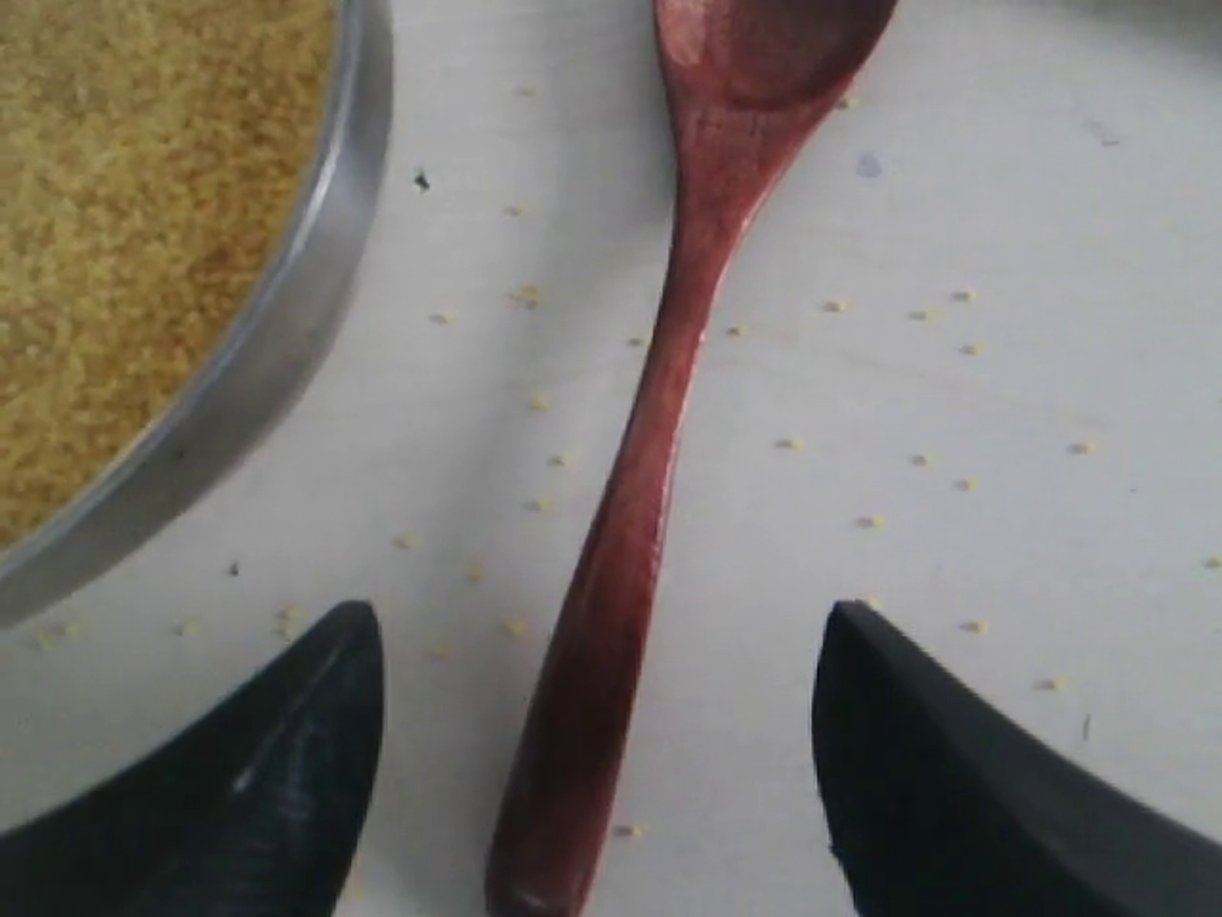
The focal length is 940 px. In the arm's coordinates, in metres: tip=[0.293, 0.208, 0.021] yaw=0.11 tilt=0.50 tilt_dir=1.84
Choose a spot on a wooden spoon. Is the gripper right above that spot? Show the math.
Wooden spoon: at (757, 71)
Where the gripper would land: (613, 648)
Error right in the picture ≈ 0.023 m
Error up in the picture ≈ 0.095 m
Picture right, in the arm's axes = (cos(yaw), sin(yaw)) = (cos(0.11), sin(0.11)) = (0.994, 0.110)
Picture up, in the arm's axes = (-sin(yaw), cos(yaw)) = (-0.110, 0.994)
Move = error right × picture right + error up × picture up = 0.023 × (0.994, 0.110) + 0.095 × (-0.110, 0.994) = (0.012, 0.097) m
Target = tip + move = (0.293, 0.208) + (0.012, 0.097) = (0.305, 0.305) m
Distance to move = √(0.012² + 0.097²) = 0.098 m
Lined up (within 0.02 m)? 0.098 ≥ 0.02, so no
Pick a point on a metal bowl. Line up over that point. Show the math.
Metal bowl: at (277, 342)
Where the gripper would land: (613, 648)
Error right in the picture ≈ -0.031 m
Error up in the picture ≈ 0.035 m
Picture right, in the arm's axes = (cos(yaw), sin(yaw)) = (cos(0.11), sin(0.11)) = (0.994, 0.110)
Picture up, in the arm's axes = (-sin(yaw), cos(yaw)) = (-0.110, 0.994)
Move = error right × picture right + error up × picture up = -0.031 × (0.994, 0.110) + 0.035 × (-0.110, 0.994) = (-0.035, 0.031) m
Target = tip + move = (0.293, 0.208) + (-0.035, 0.031) = (0.258, 0.239) m
Distance to move = √((-0.035)² + 0.031²) = 0.047 m
Already lined up (within 0.02 m)? 0.047 ≥ 0.02, so no
